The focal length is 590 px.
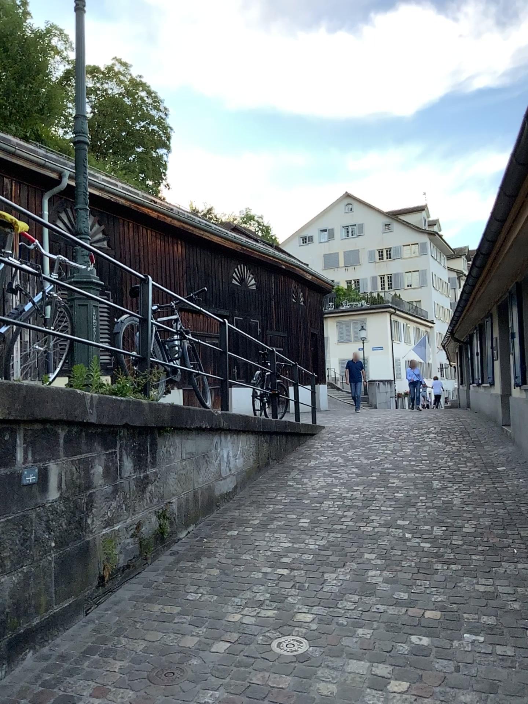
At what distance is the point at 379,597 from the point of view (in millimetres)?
3355

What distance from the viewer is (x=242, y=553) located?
13.7ft

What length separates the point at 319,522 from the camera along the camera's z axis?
480 cm

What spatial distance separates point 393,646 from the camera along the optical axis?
9.25 ft

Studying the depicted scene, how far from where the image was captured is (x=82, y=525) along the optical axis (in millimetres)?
3344

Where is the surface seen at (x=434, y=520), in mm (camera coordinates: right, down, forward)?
(1385, 1415, 4730)

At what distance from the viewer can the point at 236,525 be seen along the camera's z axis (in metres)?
4.83

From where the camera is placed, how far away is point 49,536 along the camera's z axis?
304 centimetres

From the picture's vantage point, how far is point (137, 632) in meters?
3.03

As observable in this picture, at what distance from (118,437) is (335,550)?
5.64 feet

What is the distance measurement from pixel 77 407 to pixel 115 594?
1214 mm

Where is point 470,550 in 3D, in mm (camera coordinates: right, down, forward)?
(1428, 1415, 4035)

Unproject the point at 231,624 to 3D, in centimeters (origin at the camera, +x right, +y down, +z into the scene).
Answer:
(-17, 148, 309)

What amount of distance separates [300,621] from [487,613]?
997mm

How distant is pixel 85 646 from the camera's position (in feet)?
9.50
